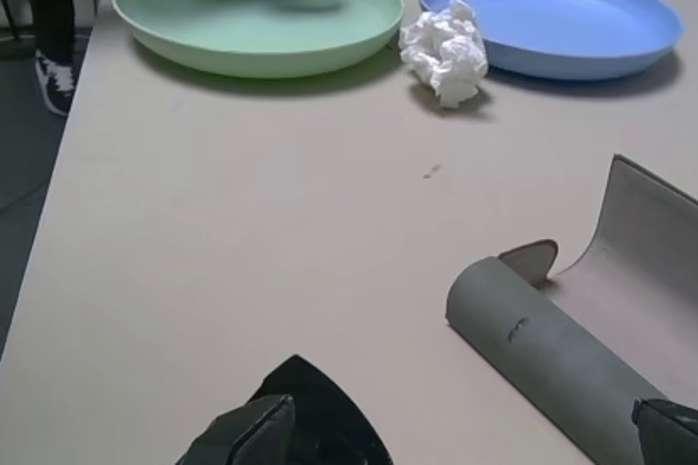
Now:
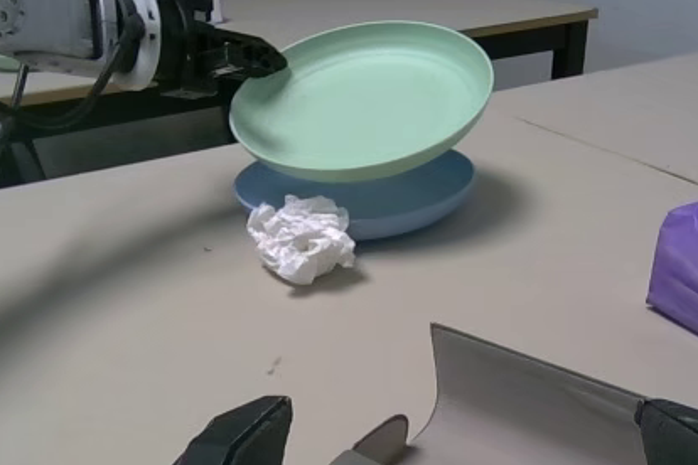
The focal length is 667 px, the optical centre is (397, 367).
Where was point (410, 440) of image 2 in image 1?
[552, 274]
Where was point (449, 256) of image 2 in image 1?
[638, 115]
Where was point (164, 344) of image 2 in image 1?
[327, 122]
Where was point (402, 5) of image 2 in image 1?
out of view
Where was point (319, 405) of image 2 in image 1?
[467, 217]
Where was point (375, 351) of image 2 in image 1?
[536, 184]
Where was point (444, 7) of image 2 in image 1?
out of view
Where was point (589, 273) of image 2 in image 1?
out of view
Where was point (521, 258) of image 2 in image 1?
out of view
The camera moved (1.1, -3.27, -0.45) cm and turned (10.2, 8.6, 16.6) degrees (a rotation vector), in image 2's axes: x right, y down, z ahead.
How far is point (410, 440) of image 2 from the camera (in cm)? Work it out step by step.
In image 1: (552, 274)
Lens distortion: small
With the camera's turn undone = (552, 274) rotated by (-10.2, -8.6, -16.6) degrees = (434, 368)
Shift in y = 368 - 440 = -72 px
Pixels from centre = 368 - 367 = 1 px
Depth = (focal length * move down - pixels from centre * move ahead) / shift = (667 * (-3.27) - 1 * (-0.45)) / (-72) = (-2181.09 - (-0.45)) / (-72) = -2180.64 / (-72) = 30.3 cm
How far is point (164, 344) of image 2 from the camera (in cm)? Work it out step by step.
In image 1: (327, 122)
Lens distortion: small
With the camera's turn undone = (327, 122) rotated by (-10.2, -8.6, -16.6) degrees = (180, 286)
Shift in y = 286 - 344 = -58 px
Pixels from centre = 286 - 367 = -81 px
Depth = (focal length * move down - pixels from centre * move ahead) / shift = (667 * (-3.27) - (-81) * (-0.45)) / (-58) = (-2181.09 - 36.45) / (-58) = -2217.54 / (-58) = 38.2 cm
